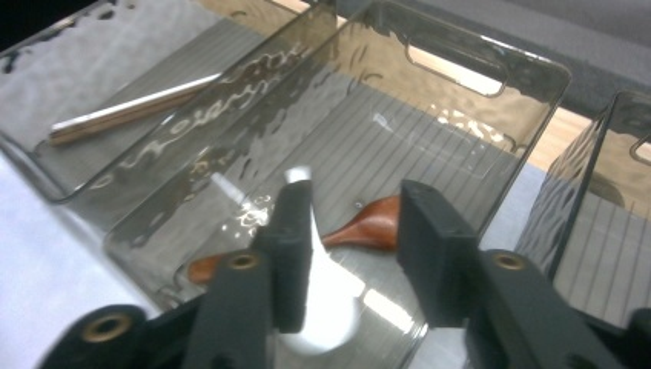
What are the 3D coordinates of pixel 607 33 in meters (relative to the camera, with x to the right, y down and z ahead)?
(1.144, -0.614, 1.346)

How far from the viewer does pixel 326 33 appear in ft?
0.96

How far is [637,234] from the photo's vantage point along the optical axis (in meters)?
0.24

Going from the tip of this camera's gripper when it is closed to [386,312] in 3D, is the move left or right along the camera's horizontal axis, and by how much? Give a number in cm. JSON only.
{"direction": "right", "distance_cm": 3.1}

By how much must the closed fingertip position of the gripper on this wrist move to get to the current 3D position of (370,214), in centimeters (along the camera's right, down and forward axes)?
(2.3, 1.4, 12.3)

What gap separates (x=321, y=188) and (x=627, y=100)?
8.23 inches

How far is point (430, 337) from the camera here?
0.689 feet

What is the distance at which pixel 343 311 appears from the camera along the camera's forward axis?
202 mm

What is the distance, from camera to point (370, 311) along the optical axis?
0.22 m

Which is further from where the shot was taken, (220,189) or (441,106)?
(441,106)

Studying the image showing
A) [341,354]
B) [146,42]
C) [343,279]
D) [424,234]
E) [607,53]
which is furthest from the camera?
[607,53]

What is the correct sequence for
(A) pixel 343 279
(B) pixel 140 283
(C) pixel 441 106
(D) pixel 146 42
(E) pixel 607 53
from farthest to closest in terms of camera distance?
(E) pixel 607 53 → (D) pixel 146 42 → (C) pixel 441 106 → (A) pixel 343 279 → (B) pixel 140 283

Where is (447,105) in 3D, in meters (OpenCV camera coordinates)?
(0.109, -0.070, 0.296)

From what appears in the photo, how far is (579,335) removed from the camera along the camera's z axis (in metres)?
0.05

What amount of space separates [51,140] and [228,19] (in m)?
0.22

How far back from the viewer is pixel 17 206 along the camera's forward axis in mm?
271

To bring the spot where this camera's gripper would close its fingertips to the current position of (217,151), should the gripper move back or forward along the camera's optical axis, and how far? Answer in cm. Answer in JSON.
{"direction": "forward", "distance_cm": 9.6}

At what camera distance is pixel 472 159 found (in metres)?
0.27

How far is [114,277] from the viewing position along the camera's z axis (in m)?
0.24

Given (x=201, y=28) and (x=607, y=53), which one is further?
(x=607, y=53)

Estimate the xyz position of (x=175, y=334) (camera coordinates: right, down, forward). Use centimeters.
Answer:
(-2.8, 2.8, 6.2)

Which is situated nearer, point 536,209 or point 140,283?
point 140,283

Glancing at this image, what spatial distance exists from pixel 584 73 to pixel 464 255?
62.67 inches

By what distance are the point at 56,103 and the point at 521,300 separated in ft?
1.21

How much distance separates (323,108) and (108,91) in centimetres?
21.2

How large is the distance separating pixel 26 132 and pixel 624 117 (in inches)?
17.93

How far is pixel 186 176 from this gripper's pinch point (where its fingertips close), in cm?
12.4
